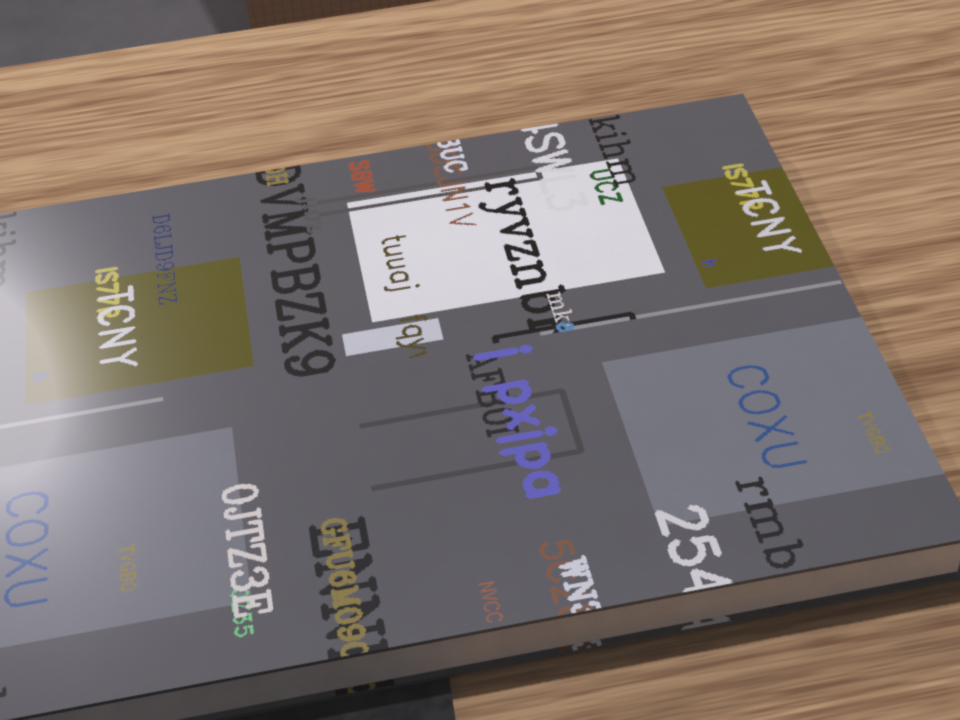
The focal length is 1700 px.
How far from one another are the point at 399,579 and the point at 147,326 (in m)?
0.099

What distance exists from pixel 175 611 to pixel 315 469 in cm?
4.4

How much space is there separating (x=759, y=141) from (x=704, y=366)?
0.084 meters

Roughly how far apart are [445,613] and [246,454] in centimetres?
6.2

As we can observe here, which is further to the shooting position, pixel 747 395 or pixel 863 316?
pixel 863 316

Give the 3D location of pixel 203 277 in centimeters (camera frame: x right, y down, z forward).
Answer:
(-6.6, -2.0, 40.7)

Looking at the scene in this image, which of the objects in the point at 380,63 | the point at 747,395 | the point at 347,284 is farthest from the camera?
the point at 380,63

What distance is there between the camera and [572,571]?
1.099 ft

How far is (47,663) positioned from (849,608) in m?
0.158

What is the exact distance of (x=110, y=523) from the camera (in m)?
0.352

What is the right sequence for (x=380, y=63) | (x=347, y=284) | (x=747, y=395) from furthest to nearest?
(x=380, y=63) > (x=347, y=284) > (x=747, y=395)

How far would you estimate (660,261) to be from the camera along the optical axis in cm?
40.1

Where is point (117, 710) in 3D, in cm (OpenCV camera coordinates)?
(-6.9, 6.7, 32.4)

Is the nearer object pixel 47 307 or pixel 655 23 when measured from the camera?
pixel 47 307

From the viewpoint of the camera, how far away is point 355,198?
0.426 metres

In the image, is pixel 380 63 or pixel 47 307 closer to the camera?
pixel 47 307

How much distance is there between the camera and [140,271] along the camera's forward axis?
0.410 metres

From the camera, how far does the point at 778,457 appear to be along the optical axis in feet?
1.160

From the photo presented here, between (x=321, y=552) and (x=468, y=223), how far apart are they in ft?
0.350

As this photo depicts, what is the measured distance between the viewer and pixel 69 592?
0.339m

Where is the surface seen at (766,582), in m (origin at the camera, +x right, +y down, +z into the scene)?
(0.056, 0.044, 0.335)

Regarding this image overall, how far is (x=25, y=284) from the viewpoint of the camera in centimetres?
40.9

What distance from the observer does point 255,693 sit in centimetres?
32.9
